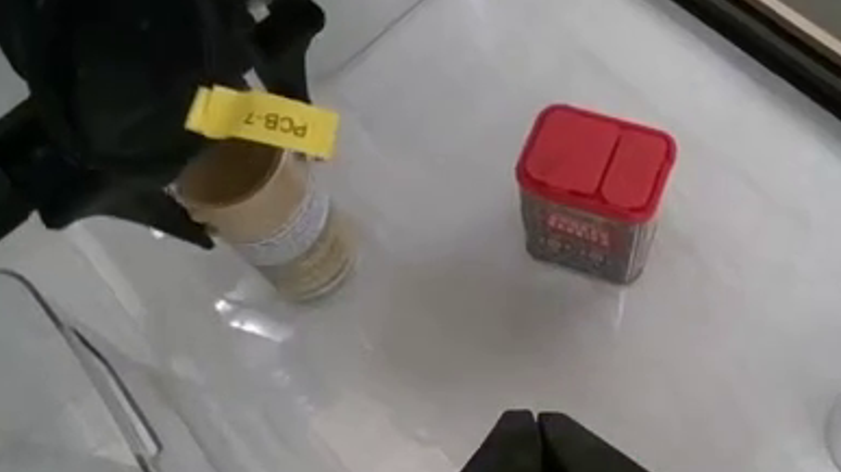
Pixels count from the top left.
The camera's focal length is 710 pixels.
Input: how far apart the red boxy container at (596, 192) and the jar at (283, 231)
Measure in cm.
Output: about 14.6 centimeters
Input: need width of the red boxy container at (596, 192)
Measure in cm.
Output: about 6.5 centimeters
Input: the depth at the red boxy container at (596, 192)? Measure in cm.
Output: about 31.3 centimeters
